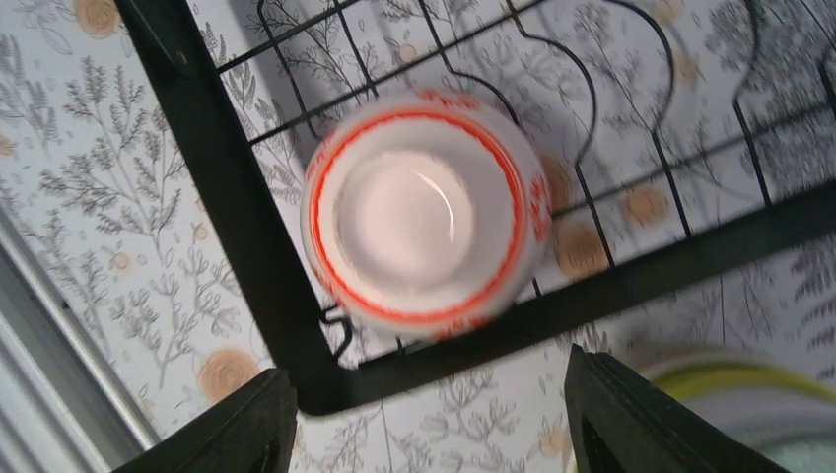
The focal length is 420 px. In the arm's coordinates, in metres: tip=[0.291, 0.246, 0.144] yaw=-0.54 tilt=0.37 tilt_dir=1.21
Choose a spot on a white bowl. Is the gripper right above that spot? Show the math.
White bowl: pixel (425, 219)
Where the gripper would land: (443, 317)
Offset right in the picture ≈ -0.005 m
Offset up in the picture ≈ 0.037 m
Picture right, in the arm's axes = (cos(yaw), sin(yaw)) = (cos(-0.54), sin(-0.54)) = (0.858, -0.514)
Picture up, in the arm's axes = (-sin(yaw), cos(yaw)) = (0.514, 0.858)
Move = offset right · picture right + offset up · picture up = -0.005 · (0.858, -0.514) + 0.037 · (0.514, 0.858) = (0.015, 0.034) m
New position = tip + move = (0.291, 0.246) + (0.015, 0.034) = (0.306, 0.280) m
Distance to move = √(0.015² + 0.034²) = 0.037 m
Lined up (within 0.02 m)? 0.037 ≥ 0.02, so no
